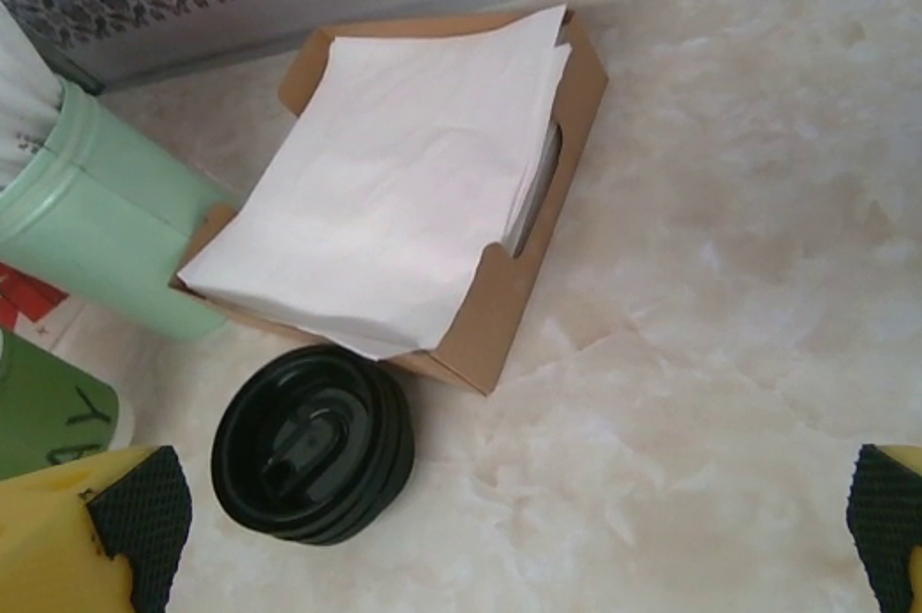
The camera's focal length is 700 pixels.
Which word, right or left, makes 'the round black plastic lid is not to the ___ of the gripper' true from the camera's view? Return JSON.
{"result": "right"}
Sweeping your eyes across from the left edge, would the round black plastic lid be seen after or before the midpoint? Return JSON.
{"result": "before"}
